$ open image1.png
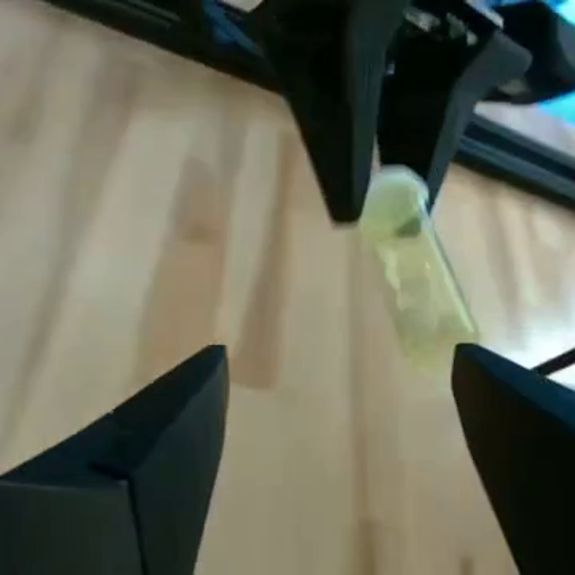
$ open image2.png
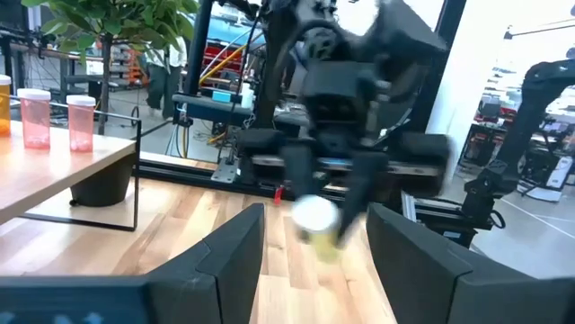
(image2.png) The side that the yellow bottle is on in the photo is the left.
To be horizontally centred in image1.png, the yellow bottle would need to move left.
